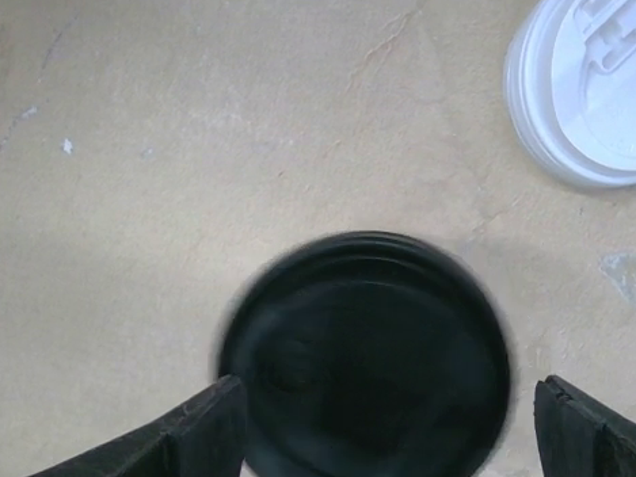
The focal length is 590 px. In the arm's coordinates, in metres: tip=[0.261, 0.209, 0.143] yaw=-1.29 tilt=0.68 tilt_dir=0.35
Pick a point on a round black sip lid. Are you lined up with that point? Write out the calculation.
Round black sip lid: pixel (364, 351)
Where the gripper would land, going straight down: (393, 376)
Gap right in the image: about -0.008 m
Gap up in the image: about 0.006 m
Image right, in the arm's axes = (cos(yaw), sin(yaw)) = (cos(-1.29), sin(-1.29)) = (0.277, -0.961)
Image up, in the arm's axes = (-sin(yaw), cos(yaw)) = (0.961, 0.277)
Move = gap right * image right + gap up * image up = -0.008 * (0.277, -0.961) + 0.006 * (0.961, 0.277) = (0.004, 0.009) m
Goal = tip + move = (0.261, 0.209) + (0.004, 0.009) = (0.265, 0.218) m
Length of the move = sqrt(0.004^2 + 0.009^2) = 0.010 m
Lined up (within 0.02 m)? 0.010 < 0.02, so yes
